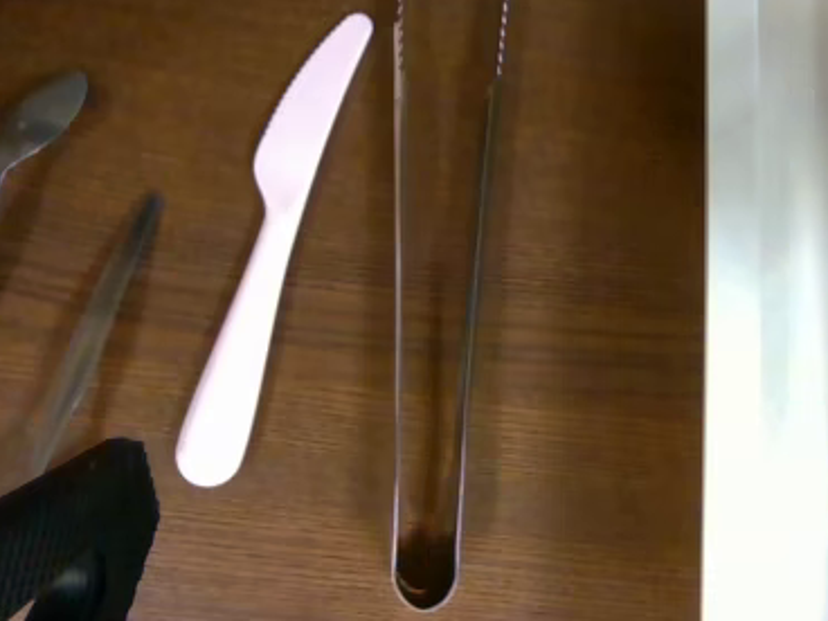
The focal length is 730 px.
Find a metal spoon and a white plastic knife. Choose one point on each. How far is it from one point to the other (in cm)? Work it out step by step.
Metal spoon: pixel (34, 124), depth ≈ 25.4 cm
White plastic knife: pixel (214, 439), depth ≈ 24.0 cm
Difference across the image ≈ 12.6 cm
Depth difference = 25.4 - 24.0 = 1.4 cm
Total distance = sqrt(difference across the image^2 + depth difference^2) = sqrt(12.6^2 + 1.4^2) = 12.7 cm
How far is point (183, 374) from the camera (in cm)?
24.6
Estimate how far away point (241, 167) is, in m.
0.261
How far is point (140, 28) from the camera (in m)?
0.266
